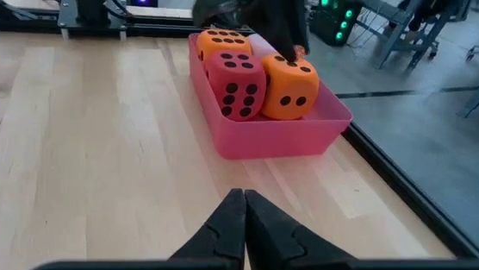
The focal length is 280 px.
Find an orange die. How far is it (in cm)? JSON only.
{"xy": [290, 86], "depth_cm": 39.7}
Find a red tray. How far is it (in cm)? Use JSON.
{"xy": [277, 139], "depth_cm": 35.6}
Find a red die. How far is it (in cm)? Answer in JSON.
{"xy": [238, 82], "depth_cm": 37.5}
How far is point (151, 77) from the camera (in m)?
0.480
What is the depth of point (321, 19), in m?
3.221
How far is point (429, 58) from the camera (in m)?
3.561
